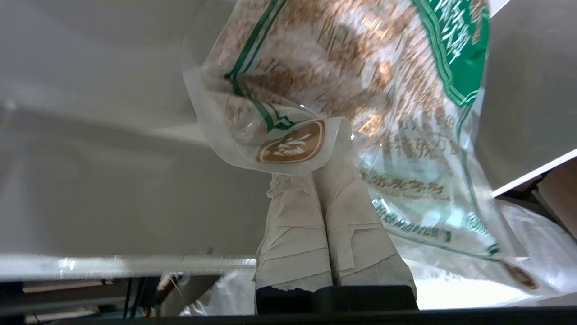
How far would I have to move to get from the spot at 540,39 to the spot at 487,130 in a straight line?
A: 15 millimeters
B: 26 millimeters
C: 84 millimeters
D: 47 millimeters

C

What's the spatial distance between the spot at 527,167 and the spot at 484,141?
A: 44 millimeters
B: 75 millimeters

A

What distance separates the spot at 512,179 from the camera?
A: 95 millimeters
B: 154 millimeters
C: 250 millimeters
D: 59 millimeters

C

What's the length of the vector from the spot at 549,60 to the spot at 512,179?
A: 231 millimeters
B: 153 millimeters
C: 102 millimeters

C

Which has the larger depth value, the spot at 527,167 or the spot at 500,35?
A: the spot at 500,35
B: the spot at 527,167

A

Guess how far the spot at 484,141 is from the lens.
A: 171 millimeters
B: 443 millimeters
C: 275 millimeters
D: 106 millimeters

C

Let me know the depth of the spot at 540,39.
A: 114 millimeters
B: 249 millimeters

B

Depth reading at the spot at 549,60?
A: 240 millimeters
B: 731 millimeters
C: 419 millimeters
D: 1276 millimeters

A

